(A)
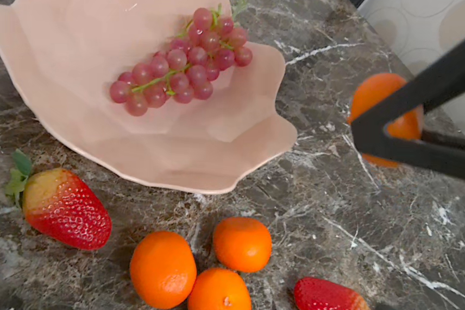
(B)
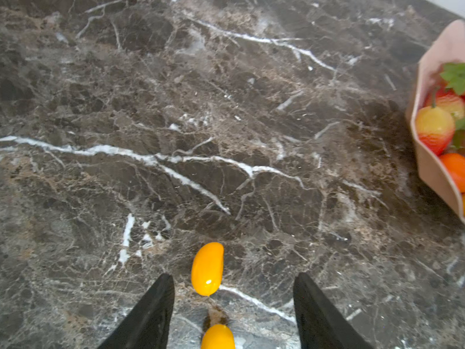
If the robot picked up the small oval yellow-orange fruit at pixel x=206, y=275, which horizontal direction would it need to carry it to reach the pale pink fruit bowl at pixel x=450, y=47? right
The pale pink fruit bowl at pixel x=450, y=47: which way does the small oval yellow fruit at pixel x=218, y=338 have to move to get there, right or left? right
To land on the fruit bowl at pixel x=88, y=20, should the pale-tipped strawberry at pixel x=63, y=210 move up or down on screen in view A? up
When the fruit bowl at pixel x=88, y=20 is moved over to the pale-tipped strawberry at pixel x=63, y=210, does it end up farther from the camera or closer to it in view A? closer
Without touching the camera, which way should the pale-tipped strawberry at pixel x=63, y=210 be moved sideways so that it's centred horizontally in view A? right
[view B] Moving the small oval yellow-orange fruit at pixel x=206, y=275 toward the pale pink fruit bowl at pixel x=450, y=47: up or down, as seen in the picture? up
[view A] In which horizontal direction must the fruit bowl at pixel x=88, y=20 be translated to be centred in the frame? right
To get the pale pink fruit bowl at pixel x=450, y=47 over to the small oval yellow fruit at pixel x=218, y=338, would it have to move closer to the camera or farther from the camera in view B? closer
